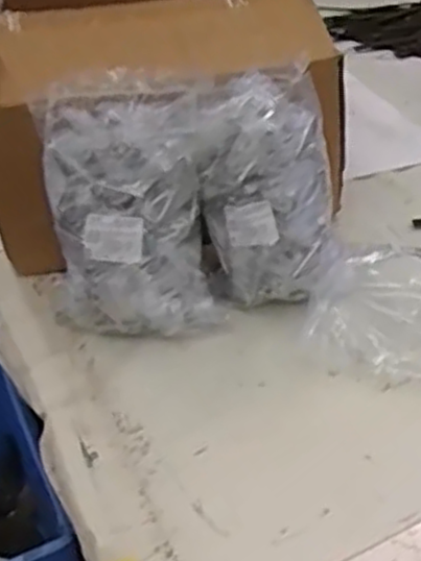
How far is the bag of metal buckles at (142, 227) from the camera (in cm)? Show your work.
Opposite edges: (115, 95), (143, 335)
Actual span ≈ 22.5 cm
Span in pixels = sqrt((143 - 115)^2 + (335 - 95)^2) = 242 px
Focal length ≈ 780 px
Distance = focal length * actual span / span in pixels = 780 * 22.5 / 242 = 72.5 cm
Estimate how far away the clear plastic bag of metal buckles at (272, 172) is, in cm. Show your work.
Opposite edges: (252, 70), (278, 301)
Actual span ≈ 23.1 cm
Span in pixels = sqrt((278 - 252)^2 + (301 - 70)^2) = 232 px
Distance = focal length * actual span / span in pixels = 780 * 23.1 / 232 = 77.7 cm
